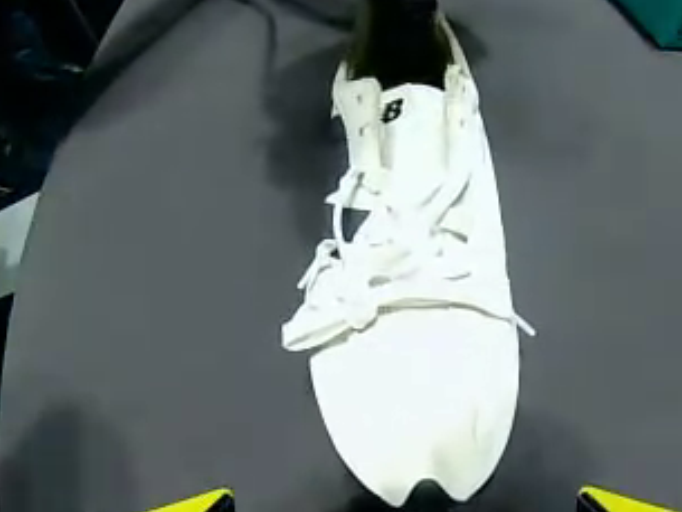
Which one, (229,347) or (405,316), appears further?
(229,347)

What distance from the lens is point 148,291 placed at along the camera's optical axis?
313 mm

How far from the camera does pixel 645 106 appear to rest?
0.322 meters

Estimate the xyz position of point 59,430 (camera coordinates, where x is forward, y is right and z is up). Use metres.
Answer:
(0.273, -0.201, -0.110)

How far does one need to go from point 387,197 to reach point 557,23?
1.098 ft

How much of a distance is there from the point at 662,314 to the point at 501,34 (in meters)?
0.292

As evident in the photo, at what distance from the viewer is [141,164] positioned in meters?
0.385

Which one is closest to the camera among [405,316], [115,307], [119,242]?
[405,316]

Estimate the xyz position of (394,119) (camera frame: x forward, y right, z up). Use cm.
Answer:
(22.7, 2.5, 6.8)

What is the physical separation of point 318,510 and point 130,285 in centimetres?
20.5

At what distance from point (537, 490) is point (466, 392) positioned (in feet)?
0.276

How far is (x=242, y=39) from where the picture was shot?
45.8 cm

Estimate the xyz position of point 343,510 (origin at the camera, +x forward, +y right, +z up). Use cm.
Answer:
(21.7, -0.2, -12.9)

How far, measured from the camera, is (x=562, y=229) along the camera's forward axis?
0.908 ft

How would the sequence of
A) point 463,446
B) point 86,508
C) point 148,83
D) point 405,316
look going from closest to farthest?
point 463,446, point 405,316, point 86,508, point 148,83

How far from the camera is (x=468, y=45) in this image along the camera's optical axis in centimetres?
38.8

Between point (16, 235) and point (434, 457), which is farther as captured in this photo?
point (16, 235)

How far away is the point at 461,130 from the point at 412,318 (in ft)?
0.306

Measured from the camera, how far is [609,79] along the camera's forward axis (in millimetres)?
343

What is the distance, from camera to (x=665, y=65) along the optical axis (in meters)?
0.347

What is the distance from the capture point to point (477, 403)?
17.5 cm

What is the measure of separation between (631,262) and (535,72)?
19.1 centimetres

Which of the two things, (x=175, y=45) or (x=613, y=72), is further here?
(x=175, y=45)
